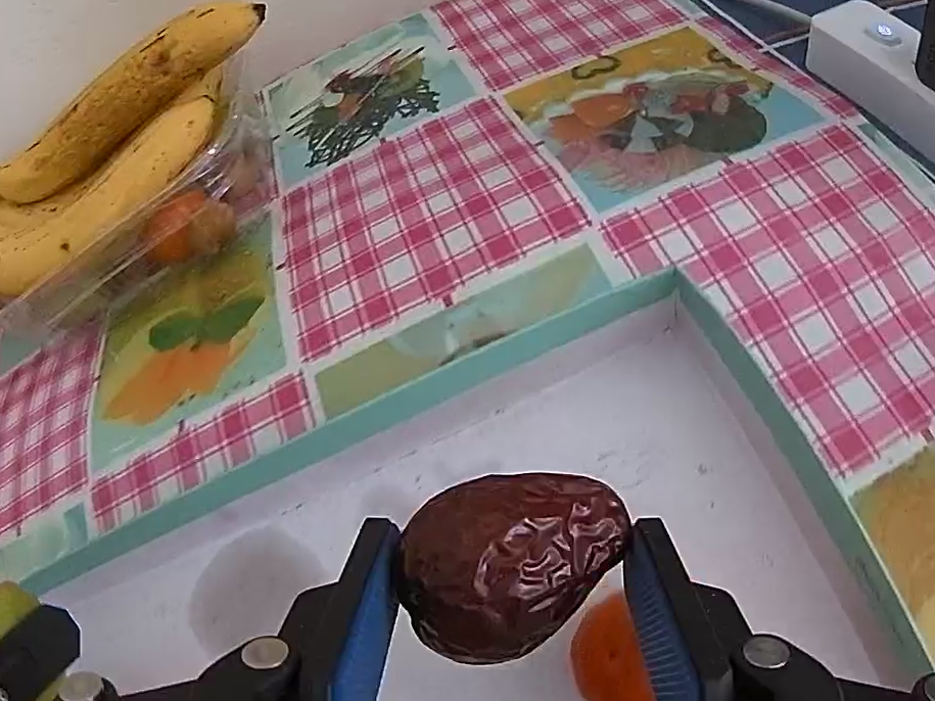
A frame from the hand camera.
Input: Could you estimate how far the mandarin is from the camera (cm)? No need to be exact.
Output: 14 cm
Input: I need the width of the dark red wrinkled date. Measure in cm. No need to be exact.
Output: 4 cm
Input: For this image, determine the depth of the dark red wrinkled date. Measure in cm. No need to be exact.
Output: 10 cm
